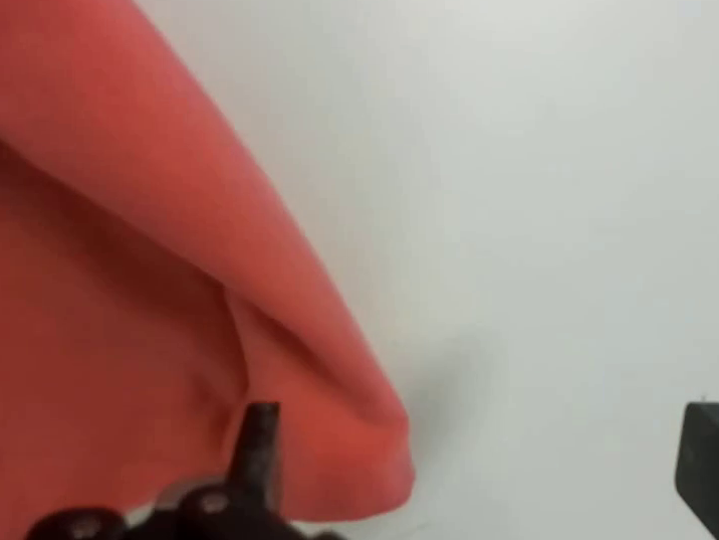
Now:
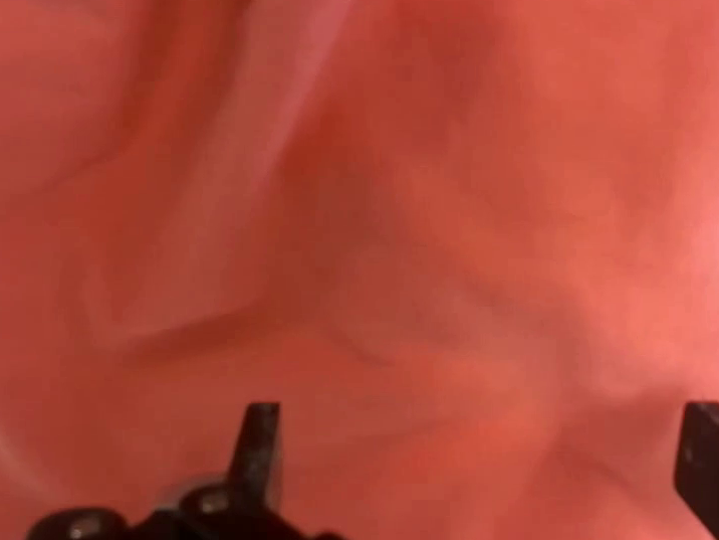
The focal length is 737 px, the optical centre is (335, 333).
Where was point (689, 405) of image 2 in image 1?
on the gripper
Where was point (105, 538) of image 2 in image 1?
on the gripper
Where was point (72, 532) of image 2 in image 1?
on the gripper
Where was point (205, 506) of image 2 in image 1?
on the gripper
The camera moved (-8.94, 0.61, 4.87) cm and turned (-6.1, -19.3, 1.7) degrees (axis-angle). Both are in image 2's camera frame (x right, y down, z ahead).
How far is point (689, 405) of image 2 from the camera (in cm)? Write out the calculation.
Match in image 1: it moves with the camera, so can't triangulate
Depth by eye ≈ 15.4 cm
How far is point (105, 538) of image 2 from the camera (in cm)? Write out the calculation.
Match in image 1: it moves with the camera, so can't triangulate
Depth by eye ≈ 10.5 cm
